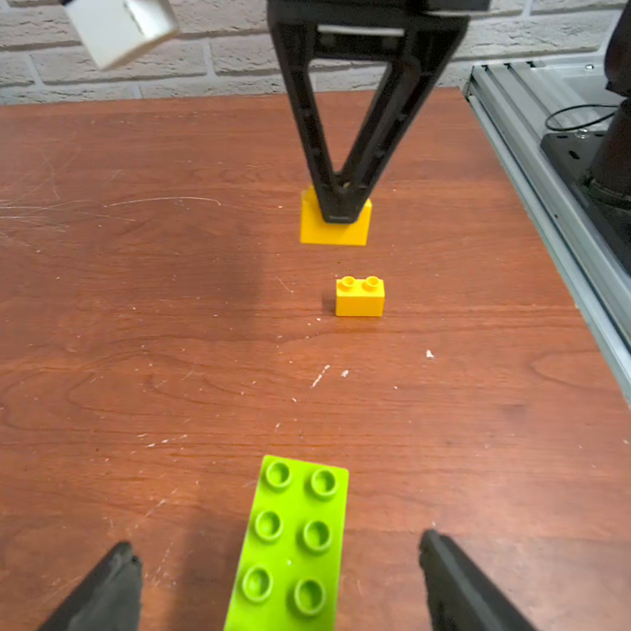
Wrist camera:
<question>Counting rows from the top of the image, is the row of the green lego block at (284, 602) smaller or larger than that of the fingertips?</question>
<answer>Larger</answer>
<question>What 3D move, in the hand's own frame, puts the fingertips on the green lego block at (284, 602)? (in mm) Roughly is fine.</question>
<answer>left by 1, down by 31, forward by 7</answer>
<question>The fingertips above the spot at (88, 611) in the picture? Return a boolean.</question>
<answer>True</answer>
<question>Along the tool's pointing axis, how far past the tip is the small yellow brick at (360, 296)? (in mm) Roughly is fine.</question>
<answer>180</answer>
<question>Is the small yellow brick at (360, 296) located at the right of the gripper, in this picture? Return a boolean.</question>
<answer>True</answer>
